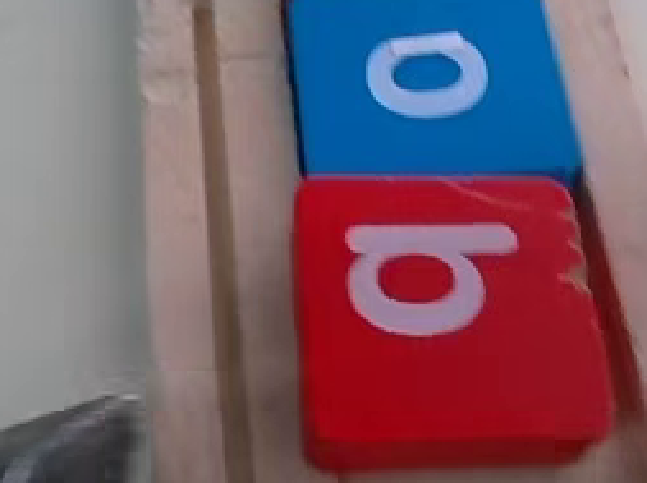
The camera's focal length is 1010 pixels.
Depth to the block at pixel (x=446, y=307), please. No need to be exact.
I'd estimate 0.10 m.
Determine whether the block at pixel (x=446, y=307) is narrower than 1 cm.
Nope.
